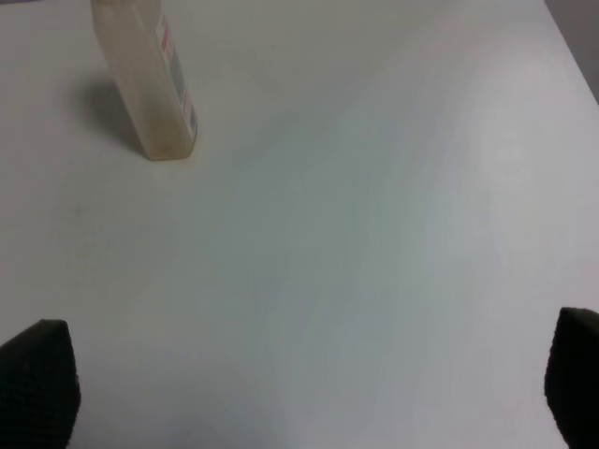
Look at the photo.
Guess how far point (x=399, y=76) is from the lens. Tell me briefly. -> Depth: 57.9 cm.
Guess how far the bottle seen at (x=150, y=85) is from the lens. Tell me briefly. -> It's roughly 44.2 cm from the lens.
Distance between the bottle seen at (x=150, y=85) and point (x=358, y=238) please
Tell me briefly. -> The distance is about 20.4 cm.
Which sits closer to the camera, point (x=202, y=139) or point (x=358, y=238), in this frame? Tell me briefly. -> Point (x=358, y=238) is closer to the camera.
How far is point (x=91, y=44) from me, looking through this camera? Tell me briefly. -> Depth: 63.7 cm.
i need the depth for point (x=363, y=297)
Tell me briefly. -> 42.2 cm or so.
At what distance from the camera does point (x=313, y=85) appear? Tell me briefly. -> Somewhere near 57.6 cm.
